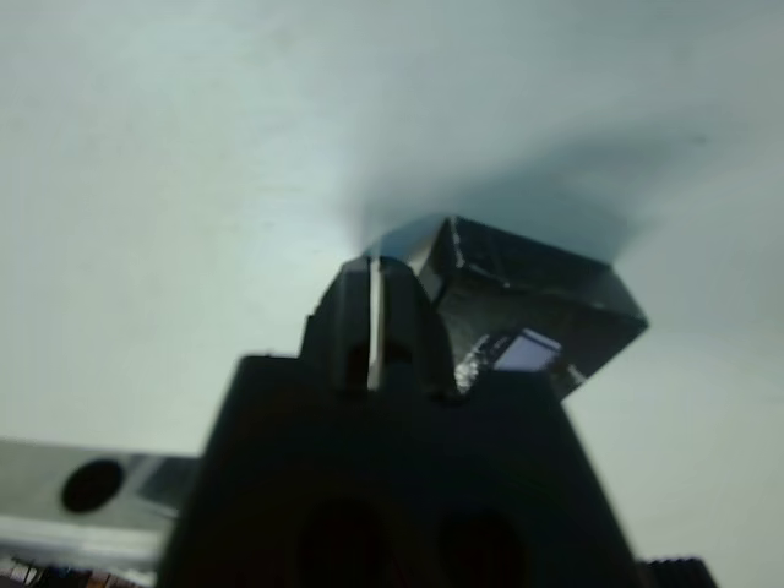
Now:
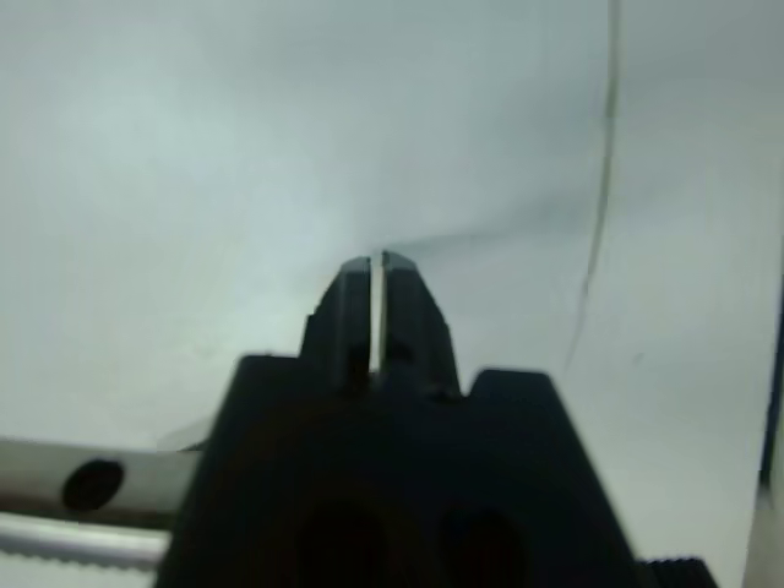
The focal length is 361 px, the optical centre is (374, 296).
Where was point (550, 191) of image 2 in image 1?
out of view
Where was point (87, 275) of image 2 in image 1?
[325, 240]
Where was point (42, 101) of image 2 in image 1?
[321, 30]
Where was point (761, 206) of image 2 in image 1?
out of view
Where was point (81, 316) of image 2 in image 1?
[309, 281]
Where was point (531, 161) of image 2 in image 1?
out of view
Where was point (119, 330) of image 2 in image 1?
hidden
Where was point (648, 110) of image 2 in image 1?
out of view
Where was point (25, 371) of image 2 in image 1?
[239, 330]
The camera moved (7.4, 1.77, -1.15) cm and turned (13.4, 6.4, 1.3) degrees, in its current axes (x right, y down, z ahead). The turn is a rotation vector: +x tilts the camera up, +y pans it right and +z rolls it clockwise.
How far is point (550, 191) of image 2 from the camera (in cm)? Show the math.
Same point in image 1: out of view, so can't triangulate
Depth by eye ≈ 11.8 cm
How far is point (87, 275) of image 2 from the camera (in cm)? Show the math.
Same point in image 1: (325, 240)
Lens distortion: small
Corrected for the turn = (325, 240) rotated by (-13.4, -6.4, -1.3) degrees = (283, 326)
Disparity in x = 283 - 87 = 196 px
Pixels from centre = 283 - 374 = -91 px
Depth = (focal length × move right - pixels from centre × move ahead) / disparity = (361 × 7.4 - (-91) × (-1.15)) / 196 = (2671.4 - 104.65) / 196 = 2566.75 / 196 = 13.1 cm
